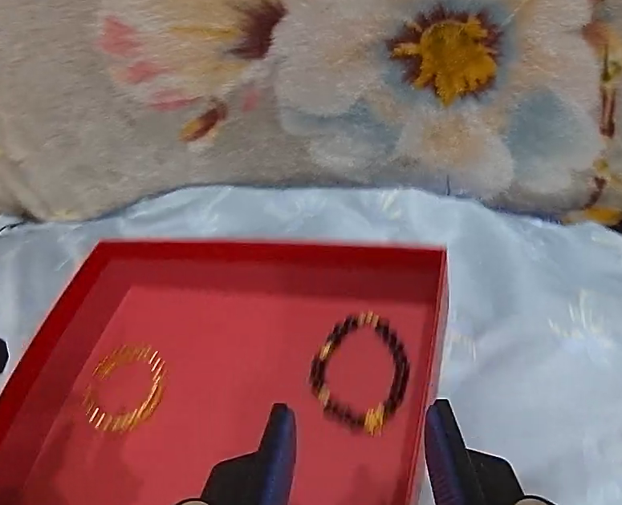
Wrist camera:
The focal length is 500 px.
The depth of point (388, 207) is 14 inches.
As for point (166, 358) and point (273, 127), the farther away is point (273, 127).
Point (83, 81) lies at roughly 15 inches from the camera.
